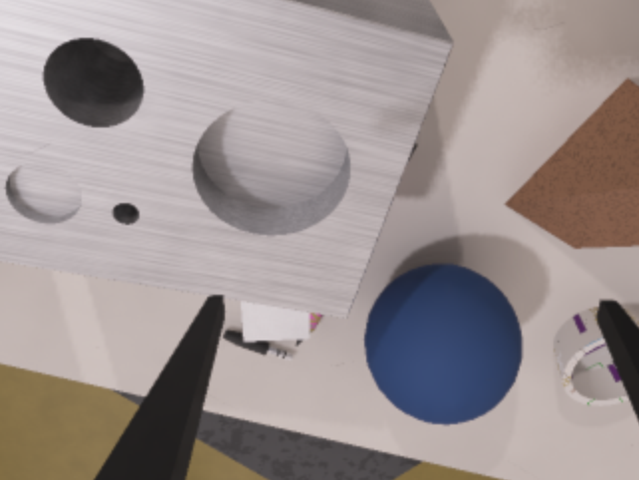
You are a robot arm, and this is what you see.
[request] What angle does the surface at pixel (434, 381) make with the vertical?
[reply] 65°
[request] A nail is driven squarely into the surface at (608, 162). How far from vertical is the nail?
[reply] 90°
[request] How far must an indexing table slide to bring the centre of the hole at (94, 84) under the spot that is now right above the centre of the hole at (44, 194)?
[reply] 39 millimeters
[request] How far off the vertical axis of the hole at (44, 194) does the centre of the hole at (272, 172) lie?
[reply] 66 millimeters
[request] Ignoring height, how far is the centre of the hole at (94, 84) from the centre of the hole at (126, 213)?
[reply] 41 millimeters
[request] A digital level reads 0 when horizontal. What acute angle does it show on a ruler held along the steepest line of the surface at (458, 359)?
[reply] 34°
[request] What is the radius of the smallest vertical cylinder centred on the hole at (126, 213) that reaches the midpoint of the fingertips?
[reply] 76 millimeters
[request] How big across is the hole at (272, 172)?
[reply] 46 millimeters
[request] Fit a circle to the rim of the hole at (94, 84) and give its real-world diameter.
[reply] 26 millimeters
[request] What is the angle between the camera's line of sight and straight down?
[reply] 37°
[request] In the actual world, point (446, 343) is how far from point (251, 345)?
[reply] 106 millimeters
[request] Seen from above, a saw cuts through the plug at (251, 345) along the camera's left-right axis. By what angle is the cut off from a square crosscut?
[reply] 57°
